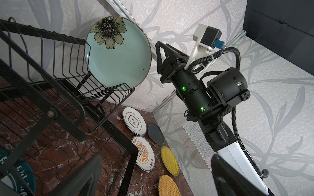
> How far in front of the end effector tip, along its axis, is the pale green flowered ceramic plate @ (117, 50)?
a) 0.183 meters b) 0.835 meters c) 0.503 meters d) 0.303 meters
d
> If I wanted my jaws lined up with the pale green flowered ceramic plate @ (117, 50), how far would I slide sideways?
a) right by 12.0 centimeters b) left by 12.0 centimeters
b
